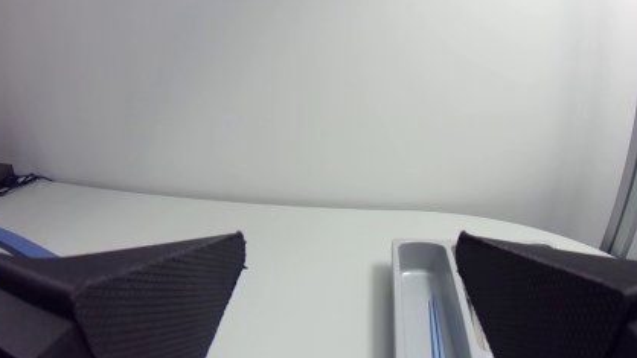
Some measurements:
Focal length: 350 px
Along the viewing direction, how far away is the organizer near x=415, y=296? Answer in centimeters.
Along the camera's viewing axis, the organizer near x=415, y=296 is 48.5cm out.
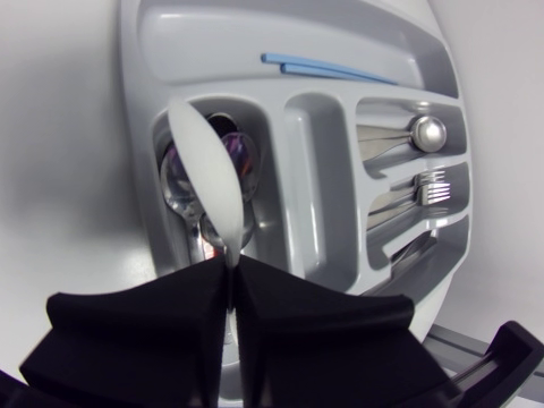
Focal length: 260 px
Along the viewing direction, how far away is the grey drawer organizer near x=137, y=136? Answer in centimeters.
Along the camera's viewing axis, the grey drawer organizer near x=137, y=136 is 10.1cm out.
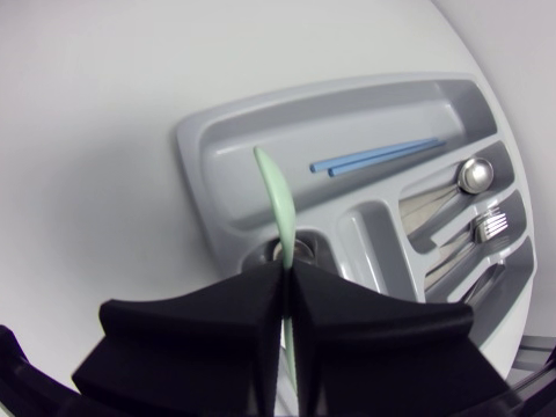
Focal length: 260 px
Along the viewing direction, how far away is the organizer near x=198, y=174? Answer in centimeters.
Along the camera's viewing axis, the organizer near x=198, y=174 is 15.7cm out.
